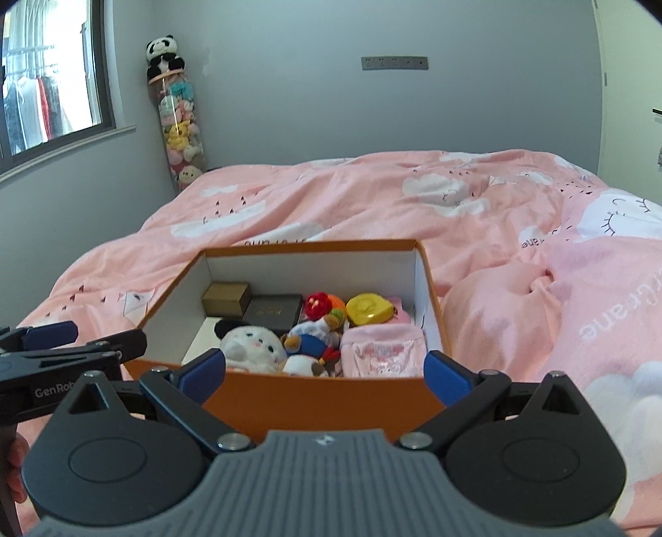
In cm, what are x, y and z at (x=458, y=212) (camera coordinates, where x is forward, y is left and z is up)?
(60.6, -28.2, 13.8)

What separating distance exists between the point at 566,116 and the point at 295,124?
6.550ft

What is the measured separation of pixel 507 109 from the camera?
5.267 feet

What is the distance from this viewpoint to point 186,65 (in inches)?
66.27

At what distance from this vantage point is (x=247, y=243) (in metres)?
0.571

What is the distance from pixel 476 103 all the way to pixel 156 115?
7.224 feet

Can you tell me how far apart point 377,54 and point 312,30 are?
457 mm

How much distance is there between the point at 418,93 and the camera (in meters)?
1.681

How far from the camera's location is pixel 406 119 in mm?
1786

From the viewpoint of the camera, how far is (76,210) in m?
1.184

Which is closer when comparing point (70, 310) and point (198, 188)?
point (70, 310)

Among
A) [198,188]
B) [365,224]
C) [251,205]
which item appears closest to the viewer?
[365,224]

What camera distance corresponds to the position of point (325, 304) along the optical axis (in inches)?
13.99

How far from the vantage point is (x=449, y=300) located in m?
0.337

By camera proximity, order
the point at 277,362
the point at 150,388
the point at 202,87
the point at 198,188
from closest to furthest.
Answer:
the point at 150,388
the point at 277,362
the point at 198,188
the point at 202,87

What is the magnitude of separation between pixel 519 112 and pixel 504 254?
182.6cm

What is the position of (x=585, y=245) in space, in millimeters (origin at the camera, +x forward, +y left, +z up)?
(281, -321, 40)

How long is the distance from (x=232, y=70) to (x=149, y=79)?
1.978ft

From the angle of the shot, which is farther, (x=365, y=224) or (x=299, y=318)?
(x=365, y=224)

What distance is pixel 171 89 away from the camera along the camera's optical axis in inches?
64.19

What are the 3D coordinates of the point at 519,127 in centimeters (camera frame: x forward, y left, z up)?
(165.1, -134.7, 104.4)

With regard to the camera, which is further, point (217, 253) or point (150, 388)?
point (217, 253)

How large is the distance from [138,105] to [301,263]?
6.587 feet
